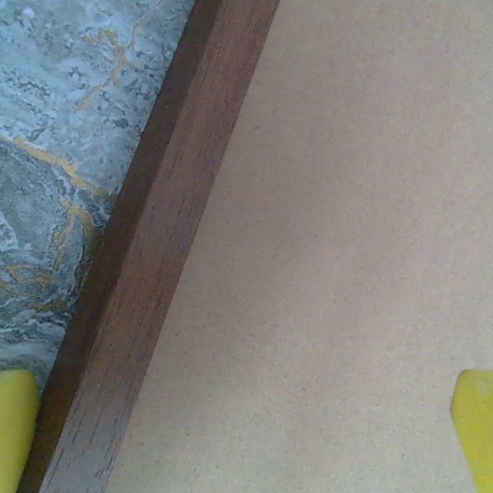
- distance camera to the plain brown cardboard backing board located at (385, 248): 6.9 inches
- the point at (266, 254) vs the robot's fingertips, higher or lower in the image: higher
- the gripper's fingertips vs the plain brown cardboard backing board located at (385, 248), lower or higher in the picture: lower
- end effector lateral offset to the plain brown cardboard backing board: right 2.3 inches
